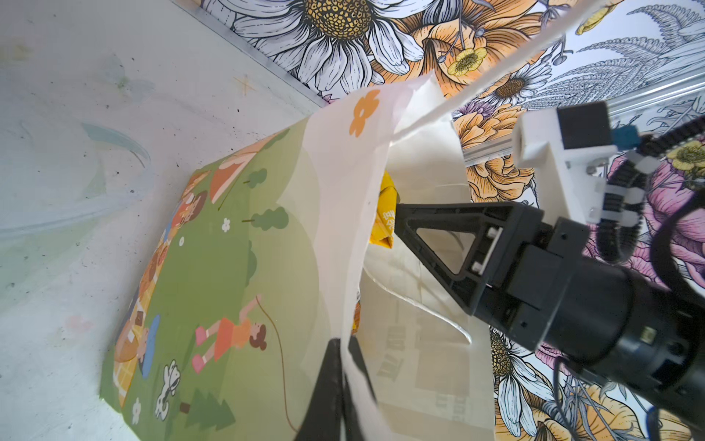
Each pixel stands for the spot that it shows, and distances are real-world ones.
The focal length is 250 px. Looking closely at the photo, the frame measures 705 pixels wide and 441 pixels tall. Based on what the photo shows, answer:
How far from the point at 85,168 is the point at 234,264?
0.653 feet

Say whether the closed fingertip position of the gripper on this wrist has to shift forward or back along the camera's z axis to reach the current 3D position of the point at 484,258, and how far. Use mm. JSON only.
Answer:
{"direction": "forward", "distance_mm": 56}

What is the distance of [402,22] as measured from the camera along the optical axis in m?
0.385

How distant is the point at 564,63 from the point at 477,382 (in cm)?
57.6

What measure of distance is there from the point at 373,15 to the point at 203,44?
0.246m

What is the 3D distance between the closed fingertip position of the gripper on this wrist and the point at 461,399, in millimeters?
153

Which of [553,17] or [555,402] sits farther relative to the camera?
[555,402]

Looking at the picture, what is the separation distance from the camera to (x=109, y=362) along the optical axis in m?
0.203

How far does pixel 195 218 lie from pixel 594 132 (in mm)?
273

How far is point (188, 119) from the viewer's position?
29.7cm

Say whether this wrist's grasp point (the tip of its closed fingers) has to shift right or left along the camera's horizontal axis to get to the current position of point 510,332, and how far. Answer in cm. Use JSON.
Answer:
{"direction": "right", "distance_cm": 8.8}

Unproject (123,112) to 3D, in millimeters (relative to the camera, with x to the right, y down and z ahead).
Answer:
(-223, -95, 250)

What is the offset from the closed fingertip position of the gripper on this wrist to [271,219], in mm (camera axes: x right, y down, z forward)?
(-38, -47, 37)

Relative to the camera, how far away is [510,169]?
0.699m

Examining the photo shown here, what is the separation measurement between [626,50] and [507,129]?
9.44 inches

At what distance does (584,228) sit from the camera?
12.4cm

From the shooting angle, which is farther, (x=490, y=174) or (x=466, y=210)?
(x=490, y=174)

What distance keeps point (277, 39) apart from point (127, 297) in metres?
0.394

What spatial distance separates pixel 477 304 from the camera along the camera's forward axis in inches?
5.88

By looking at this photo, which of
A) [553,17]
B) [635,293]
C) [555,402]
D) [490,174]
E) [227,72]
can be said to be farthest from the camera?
[490,174]

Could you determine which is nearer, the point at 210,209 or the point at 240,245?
the point at 240,245

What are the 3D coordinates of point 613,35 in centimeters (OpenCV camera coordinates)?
(46.0, -28.1, 42.0)

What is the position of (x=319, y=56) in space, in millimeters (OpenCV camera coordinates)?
(-42, -259, 438)

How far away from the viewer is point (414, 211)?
0.597 feet

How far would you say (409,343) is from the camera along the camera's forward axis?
215 millimetres

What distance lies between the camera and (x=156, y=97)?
275mm

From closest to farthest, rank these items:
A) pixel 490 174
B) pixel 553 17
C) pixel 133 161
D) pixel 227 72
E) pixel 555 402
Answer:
pixel 133 161
pixel 227 72
pixel 553 17
pixel 555 402
pixel 490 174
